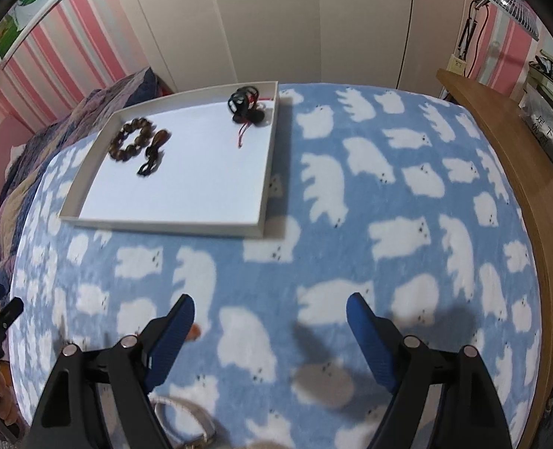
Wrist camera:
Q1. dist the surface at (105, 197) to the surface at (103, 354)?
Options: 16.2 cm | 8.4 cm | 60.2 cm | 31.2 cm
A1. 31.2 cm

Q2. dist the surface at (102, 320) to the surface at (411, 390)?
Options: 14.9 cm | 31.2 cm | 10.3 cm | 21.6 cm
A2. 31.2 cm

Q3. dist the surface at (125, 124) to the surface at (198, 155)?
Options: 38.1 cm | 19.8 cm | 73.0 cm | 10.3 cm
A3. 19.8 cm

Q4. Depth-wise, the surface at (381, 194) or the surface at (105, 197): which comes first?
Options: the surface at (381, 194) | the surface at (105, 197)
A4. the surface at (381, 194)

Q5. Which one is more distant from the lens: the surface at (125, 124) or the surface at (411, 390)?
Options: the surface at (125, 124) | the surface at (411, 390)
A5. the surface at (125, 124)

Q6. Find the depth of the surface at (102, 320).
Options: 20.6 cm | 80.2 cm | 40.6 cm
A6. 20.6 cm

